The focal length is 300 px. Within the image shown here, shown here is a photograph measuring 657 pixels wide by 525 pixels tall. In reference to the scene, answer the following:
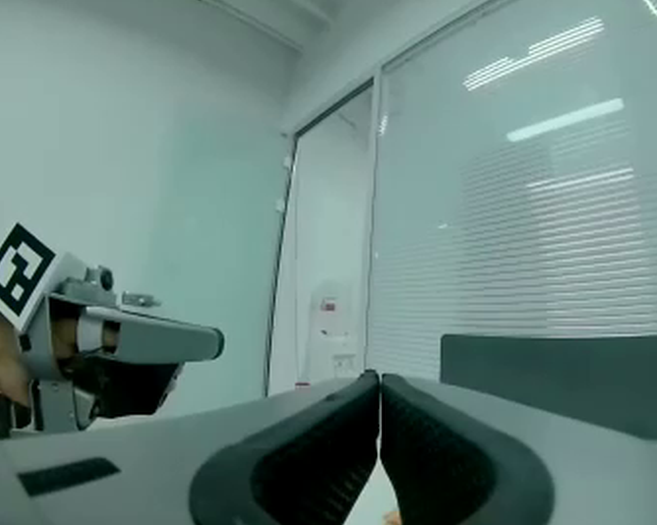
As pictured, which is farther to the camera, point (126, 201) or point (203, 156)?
point (203, 156)

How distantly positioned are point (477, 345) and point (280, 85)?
8.057 ft

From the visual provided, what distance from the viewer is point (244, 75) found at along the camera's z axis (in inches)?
83.96

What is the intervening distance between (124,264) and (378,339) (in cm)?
152.6

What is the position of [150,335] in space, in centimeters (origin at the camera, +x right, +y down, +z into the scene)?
(-12.6, 5.3, 19.9)

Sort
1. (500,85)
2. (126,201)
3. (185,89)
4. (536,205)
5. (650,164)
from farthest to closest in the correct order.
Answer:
(185,89) → (126,201) → (500,85) → (536,205) → (650,164)

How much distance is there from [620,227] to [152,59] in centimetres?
280.1

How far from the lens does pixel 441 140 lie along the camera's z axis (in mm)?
1042

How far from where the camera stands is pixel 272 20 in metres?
2.215

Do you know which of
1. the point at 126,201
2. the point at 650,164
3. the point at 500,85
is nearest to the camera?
the point at 650,164

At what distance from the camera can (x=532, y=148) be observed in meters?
0.739

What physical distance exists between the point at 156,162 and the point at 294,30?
1.756 meters

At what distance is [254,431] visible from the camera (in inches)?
2.80

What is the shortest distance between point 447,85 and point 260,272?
156.7 centimetres

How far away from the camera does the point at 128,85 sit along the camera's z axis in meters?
1.715

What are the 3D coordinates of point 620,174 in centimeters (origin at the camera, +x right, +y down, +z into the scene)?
(74.6, -21.3, 52.1)

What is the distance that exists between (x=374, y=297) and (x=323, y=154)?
1281mm

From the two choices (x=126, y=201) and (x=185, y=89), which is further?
(x=185, y=89)

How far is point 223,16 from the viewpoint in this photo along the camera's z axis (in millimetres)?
2099

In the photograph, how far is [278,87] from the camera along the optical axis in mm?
2267

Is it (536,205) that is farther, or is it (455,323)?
(455,323)

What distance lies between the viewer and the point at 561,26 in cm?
65.0

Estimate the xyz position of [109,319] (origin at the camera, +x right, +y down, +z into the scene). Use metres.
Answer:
(-0.152, 0.042, 0.188)
